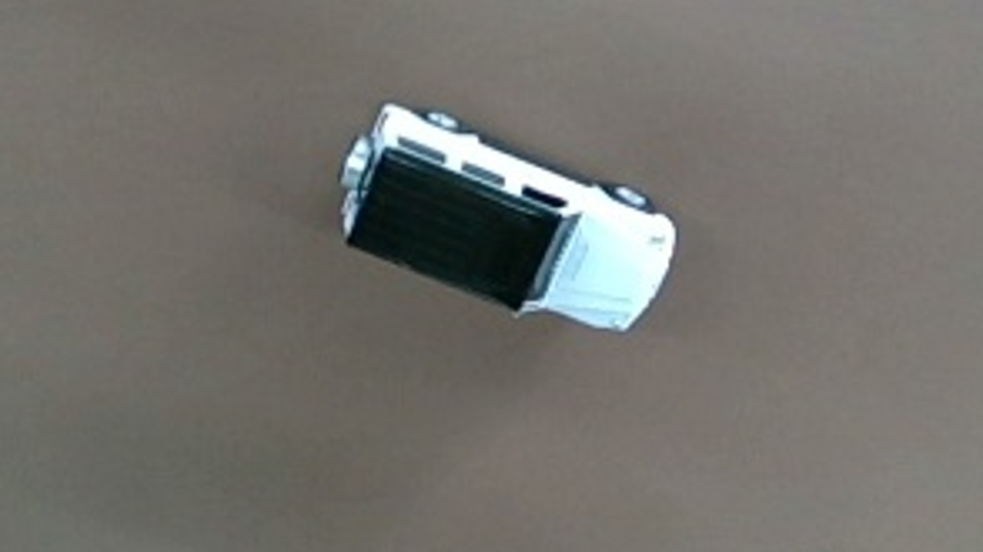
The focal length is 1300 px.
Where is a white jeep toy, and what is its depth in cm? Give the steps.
Pixel: (443, 202)
Edges: (345, 158), (661, 285)
Size in the image = sqrt((661 - 345)**2 + (285 - 158)**2) = 341 px
True size ~ 13.1 cm
Depth = focal length * true size / size in the image = 1300 * 13.1 / 341 = 49.9 cm
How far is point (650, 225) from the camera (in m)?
0.495
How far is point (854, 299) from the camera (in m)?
0.530
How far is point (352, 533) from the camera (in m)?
0.565
